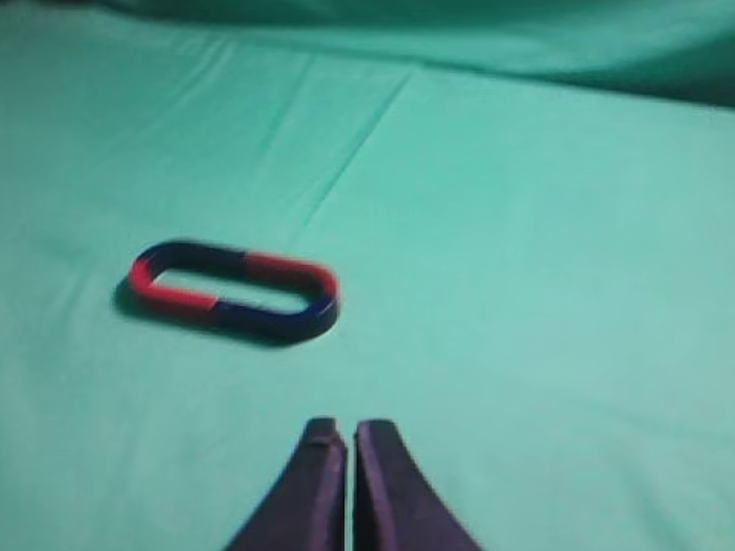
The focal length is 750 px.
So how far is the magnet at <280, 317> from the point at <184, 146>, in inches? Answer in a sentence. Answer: As the crow flies, the magnet at <280, 317> to the point at <184, 146> is 9.6 inches.
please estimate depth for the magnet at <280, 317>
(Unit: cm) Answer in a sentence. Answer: Along the camera's viewing axis, the magnet at <280, 317> is 50.6 centimeters out.
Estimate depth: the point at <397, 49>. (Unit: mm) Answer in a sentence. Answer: The point at <397, 49> sits 739 millimeters from the camera.
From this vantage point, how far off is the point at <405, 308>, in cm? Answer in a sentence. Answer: The z-distance from the camera to the point at <405, 308> is 52.4 centimeters.
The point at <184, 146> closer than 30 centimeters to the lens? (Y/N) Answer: N
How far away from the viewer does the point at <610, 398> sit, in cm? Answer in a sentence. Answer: The point at <610, 398> appears at a camera distance of 46.5 centimeters.
